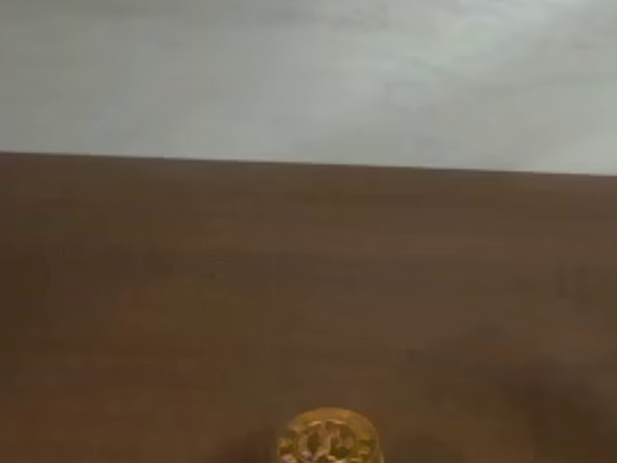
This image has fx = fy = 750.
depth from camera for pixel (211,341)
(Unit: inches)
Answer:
17.1
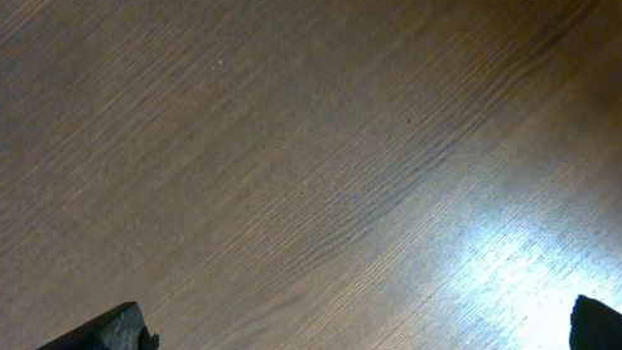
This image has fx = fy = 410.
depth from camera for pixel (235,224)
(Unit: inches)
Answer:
12.5
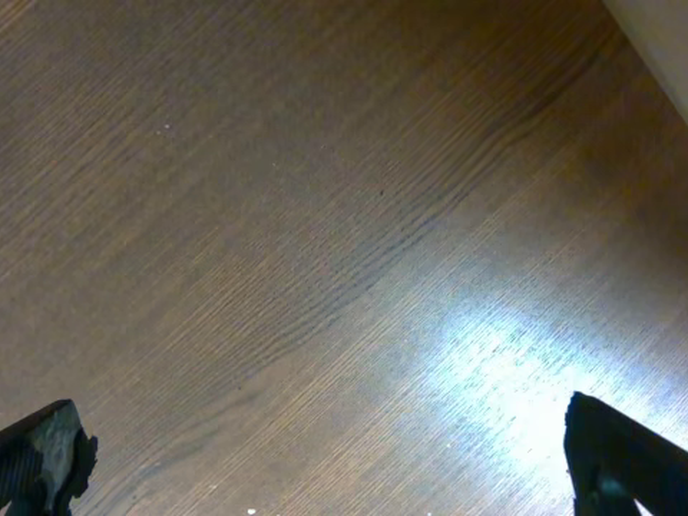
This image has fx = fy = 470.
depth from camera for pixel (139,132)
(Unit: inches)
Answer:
11.3
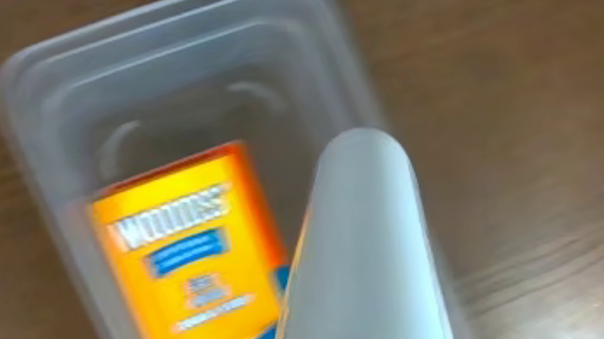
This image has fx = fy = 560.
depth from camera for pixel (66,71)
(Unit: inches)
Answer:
9.4
